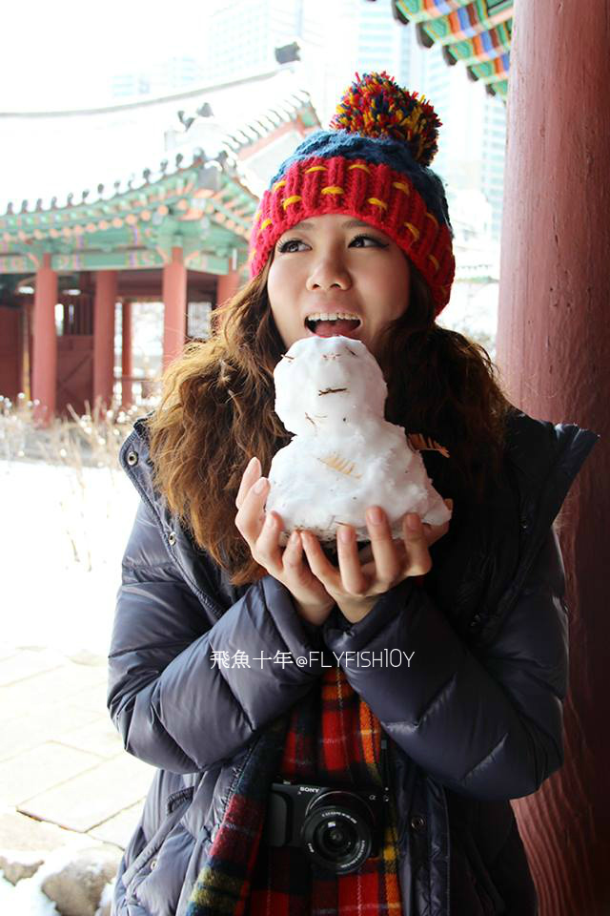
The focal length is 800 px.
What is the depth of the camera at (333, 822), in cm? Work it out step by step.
Edges: (265, 828), (385, 828)
Real size: about 15.8 cm
Apparent size = 385 - 265 = 120 px
Distance = focal length * real size / apparent size = 800 * 15.8 / 120 = 105.3 cm
